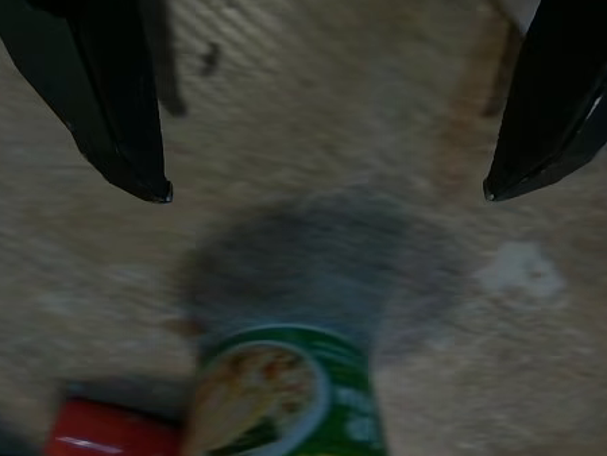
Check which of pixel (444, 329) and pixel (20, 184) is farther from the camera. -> pixel (444, 329)
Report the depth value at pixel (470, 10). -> around 11.5 cm
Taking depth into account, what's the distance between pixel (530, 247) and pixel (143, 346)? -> around 14.0 cm
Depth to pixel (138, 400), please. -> around 22.7 cm
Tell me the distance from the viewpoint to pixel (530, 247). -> around 16.7 cm
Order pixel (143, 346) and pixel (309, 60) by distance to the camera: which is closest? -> pixel (309, 60)
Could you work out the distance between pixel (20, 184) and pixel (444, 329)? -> around 14.8 cm
